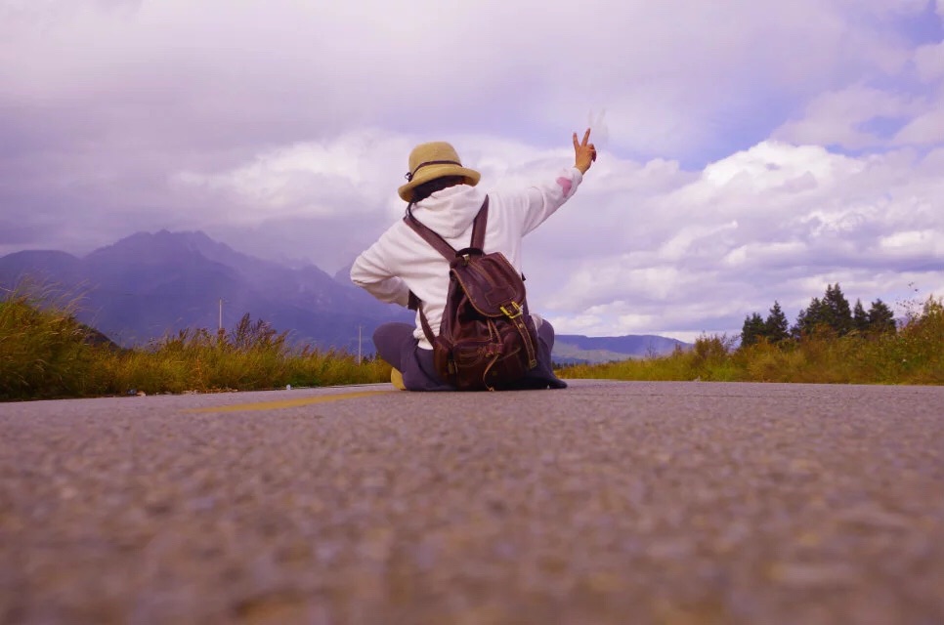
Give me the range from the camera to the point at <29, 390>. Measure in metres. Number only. 4.919
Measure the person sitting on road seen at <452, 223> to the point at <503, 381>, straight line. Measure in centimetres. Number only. 57.7
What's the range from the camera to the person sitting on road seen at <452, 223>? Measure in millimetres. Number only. 3854
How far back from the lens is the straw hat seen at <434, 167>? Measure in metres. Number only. 4.096
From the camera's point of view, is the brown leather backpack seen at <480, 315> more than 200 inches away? no
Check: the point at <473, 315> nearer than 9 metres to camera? yes
